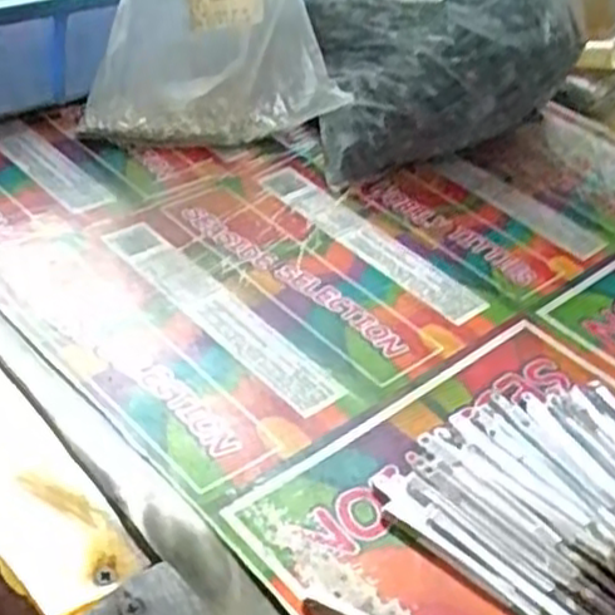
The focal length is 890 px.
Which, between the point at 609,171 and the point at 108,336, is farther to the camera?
the point at 609,171

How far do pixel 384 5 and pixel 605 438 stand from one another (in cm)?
28.1

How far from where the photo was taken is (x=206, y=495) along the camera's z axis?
13.48 inches

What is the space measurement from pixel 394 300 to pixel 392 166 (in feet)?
0.403

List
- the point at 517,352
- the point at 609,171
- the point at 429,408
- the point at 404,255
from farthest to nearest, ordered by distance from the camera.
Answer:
the point at 609,171, the point at 404,255, the point at 517,352, the point at 429,408

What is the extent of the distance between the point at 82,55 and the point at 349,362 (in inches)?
9.83

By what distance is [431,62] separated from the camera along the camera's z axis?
532 millimetres

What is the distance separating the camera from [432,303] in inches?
18.72

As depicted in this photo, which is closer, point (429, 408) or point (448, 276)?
point (429, 408)

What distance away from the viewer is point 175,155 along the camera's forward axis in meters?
0.536

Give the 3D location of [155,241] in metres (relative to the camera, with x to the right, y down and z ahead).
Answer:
(-0.081, -0.035, 0.467)

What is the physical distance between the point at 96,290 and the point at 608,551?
9.91 inches

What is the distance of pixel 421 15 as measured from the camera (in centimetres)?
53.6

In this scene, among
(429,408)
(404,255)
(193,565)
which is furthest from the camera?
(404,255)

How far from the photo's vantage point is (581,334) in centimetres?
48.2

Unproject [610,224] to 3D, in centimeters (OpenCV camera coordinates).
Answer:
(18.4, -5.1, 56.9)

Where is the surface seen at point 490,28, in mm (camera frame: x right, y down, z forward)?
(105, -162, 537)

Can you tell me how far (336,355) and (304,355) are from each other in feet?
0.053

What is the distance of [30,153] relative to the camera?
511mm

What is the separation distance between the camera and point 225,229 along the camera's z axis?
0.488 meters

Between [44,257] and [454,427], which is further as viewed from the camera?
[44,257]

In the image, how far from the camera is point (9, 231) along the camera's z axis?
44.9 centimetres

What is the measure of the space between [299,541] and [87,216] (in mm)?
225
